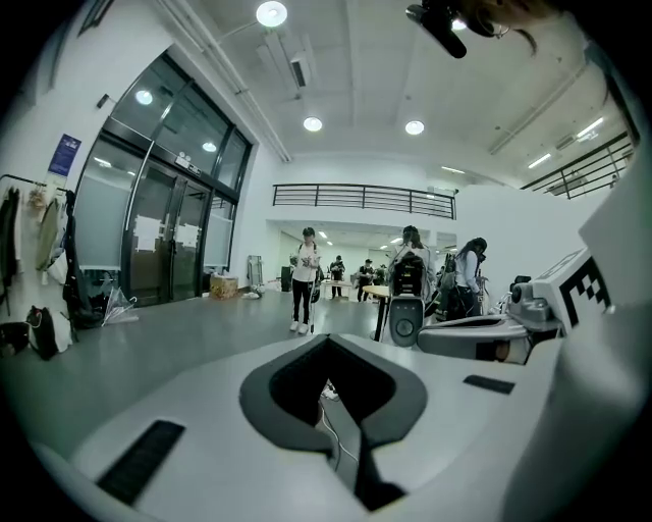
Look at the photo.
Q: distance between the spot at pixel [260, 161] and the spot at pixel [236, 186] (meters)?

1.09m

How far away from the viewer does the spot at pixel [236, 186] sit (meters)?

3.78m

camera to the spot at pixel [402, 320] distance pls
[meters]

1.29m

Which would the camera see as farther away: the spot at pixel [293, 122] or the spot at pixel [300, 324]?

the spot at pixel [293, 122]

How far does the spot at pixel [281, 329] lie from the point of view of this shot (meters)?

2.17m

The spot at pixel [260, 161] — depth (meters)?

4.05m

